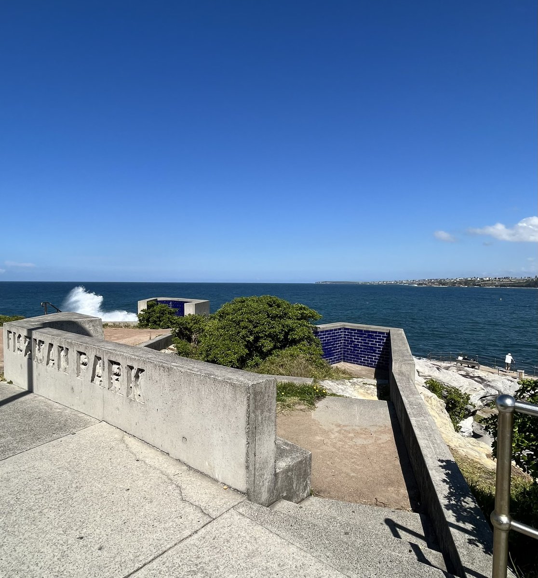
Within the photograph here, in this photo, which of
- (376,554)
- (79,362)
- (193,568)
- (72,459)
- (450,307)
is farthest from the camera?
(450,307)

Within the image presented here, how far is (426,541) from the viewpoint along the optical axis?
338cm

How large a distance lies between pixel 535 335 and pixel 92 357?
1767 inches

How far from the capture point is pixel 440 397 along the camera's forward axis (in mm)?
9672

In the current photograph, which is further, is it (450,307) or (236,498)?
(450,307)

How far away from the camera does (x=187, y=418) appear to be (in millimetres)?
3326

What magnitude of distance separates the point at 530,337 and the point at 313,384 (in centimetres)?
3844

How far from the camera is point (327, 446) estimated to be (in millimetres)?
5863

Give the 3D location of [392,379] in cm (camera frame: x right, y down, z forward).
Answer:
(259, 190, 807)

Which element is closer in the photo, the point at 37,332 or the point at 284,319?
the point at 37,332

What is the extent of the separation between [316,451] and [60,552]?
3.97 metres

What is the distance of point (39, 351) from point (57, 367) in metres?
0.53

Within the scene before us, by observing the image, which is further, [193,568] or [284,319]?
[284,319]

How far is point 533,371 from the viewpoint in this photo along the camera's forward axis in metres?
23.4

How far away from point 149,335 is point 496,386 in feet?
47.8

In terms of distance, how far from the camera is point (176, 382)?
3.39 metres

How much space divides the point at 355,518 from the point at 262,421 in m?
1.44

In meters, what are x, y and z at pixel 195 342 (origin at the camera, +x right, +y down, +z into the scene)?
(-2.49, 1.81, 12.95)

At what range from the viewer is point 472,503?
3.31m

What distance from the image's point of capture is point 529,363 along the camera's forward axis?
26.2 metres

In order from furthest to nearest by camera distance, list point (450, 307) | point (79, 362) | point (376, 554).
point (450, 307), point (79, 362), point (376, 554)

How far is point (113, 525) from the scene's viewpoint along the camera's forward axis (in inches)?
101

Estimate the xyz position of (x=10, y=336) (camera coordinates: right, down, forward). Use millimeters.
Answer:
(-3871, 719, 5770)
